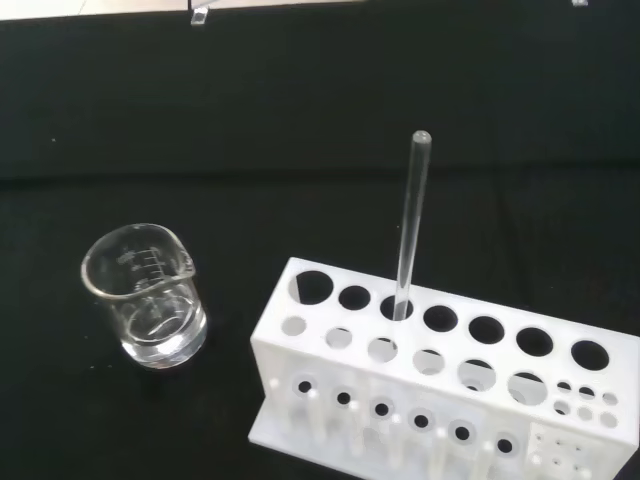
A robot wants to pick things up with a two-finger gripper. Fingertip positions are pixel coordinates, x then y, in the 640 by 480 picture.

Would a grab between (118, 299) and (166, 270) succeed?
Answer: No

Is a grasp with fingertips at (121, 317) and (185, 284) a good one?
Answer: No

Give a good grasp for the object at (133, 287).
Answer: [[82, 311], [202, 258]]

